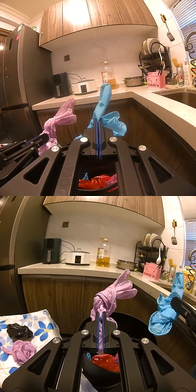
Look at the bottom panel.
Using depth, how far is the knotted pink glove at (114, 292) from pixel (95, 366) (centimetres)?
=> Roughly 14 cm
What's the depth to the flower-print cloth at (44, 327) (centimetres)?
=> Roughly 30 cm
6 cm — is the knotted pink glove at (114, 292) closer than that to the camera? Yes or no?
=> No
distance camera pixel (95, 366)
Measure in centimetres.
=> Roughly 13 cm
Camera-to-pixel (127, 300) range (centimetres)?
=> Roughly 75 cm
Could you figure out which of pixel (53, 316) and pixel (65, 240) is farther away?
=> Pixel (65, 240)
